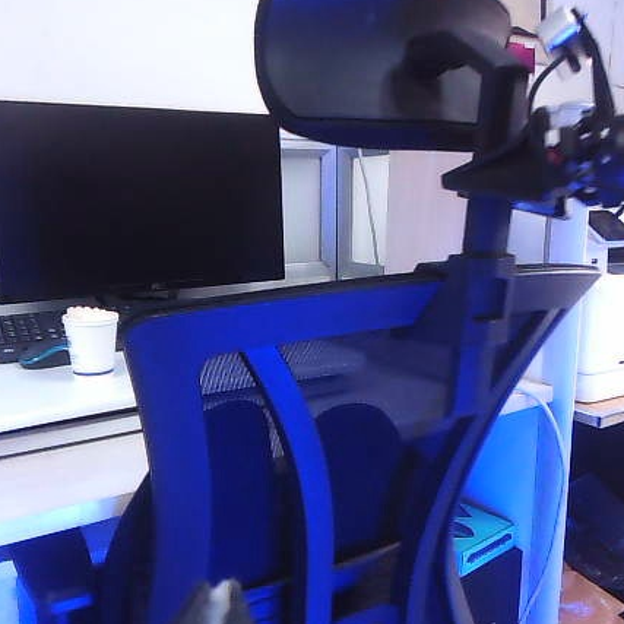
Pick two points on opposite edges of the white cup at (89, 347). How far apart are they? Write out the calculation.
Actual size ≈ 9.6 cm
Endpoints: (89, 307), (89, 374)
Apparent size = 374 - 307 = 67 px
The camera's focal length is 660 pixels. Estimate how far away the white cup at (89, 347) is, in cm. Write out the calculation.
Distance = focal length × actual size / apparent size = 660 × 9.6 / 67 = 94.6 cm
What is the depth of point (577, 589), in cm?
131.2
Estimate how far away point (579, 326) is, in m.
1.162
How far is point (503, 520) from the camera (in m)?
1.187
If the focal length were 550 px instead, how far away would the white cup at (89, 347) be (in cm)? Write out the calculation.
Distance = focal length × actual size / apparent size = 550 × 9.6 / 67 = 78.8 cm
